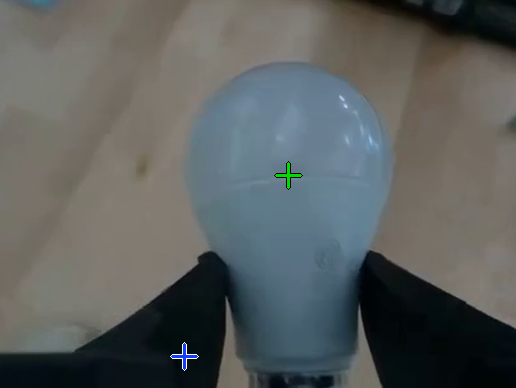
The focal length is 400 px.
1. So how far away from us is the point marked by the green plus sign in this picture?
~9.1 cm
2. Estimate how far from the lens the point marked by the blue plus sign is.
~6.7 cm
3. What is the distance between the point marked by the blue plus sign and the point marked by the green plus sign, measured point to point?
~4.4 cm
